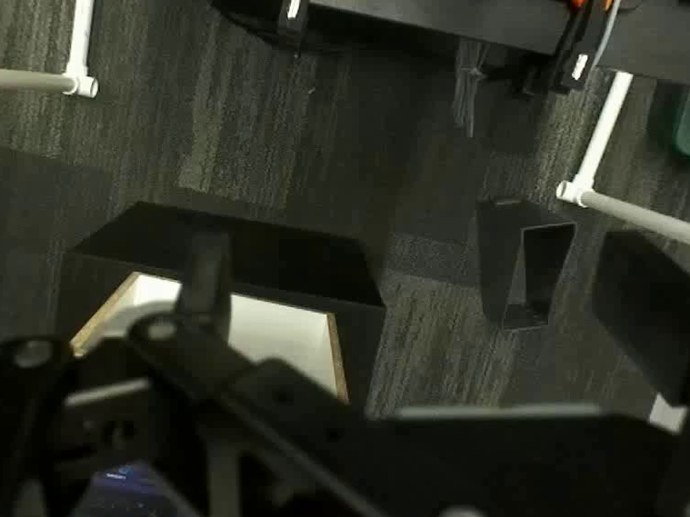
Prompt: Camera-to-spot at pixel <205, 360> range? Roughly is fine.
Response: Around 101 mm

Prompt: How far is the spot at pixel <654, 504> located from the spot at pixel <205, 360>? Roughly is fine.
Response: Around 62 mm

Prompt: Is the spot at pixel <654, 504> less than 50 mm from the camera? Return a boolean.
Response: False

Prompt: ok so the spot at pixel <325, 462> and the spot at pixel <173, 380>, which one is further away from the camera in this shot
Response: The spot at pixel <173, 380>

Prompt: I want to know how far the spot at pixel <590, 492> is from the camera. Roughly is fine.
Response: Around 84 mm

Prompt: What is the direct line distance between the spot at pixel <68, 388> and the spot at pixel <590, 492>? Roughly is fine.
Response: Around 73 mm

Prompt: need distance the spot at pixel <325, 462> to the spot at pixel <173, 380>
Roughly is fine.
Response: Around 34 mm

Prompt: For this image, determine the depth of the spot at pixel <595, 502>. Roughly is fine.
Response: Around 82 mm

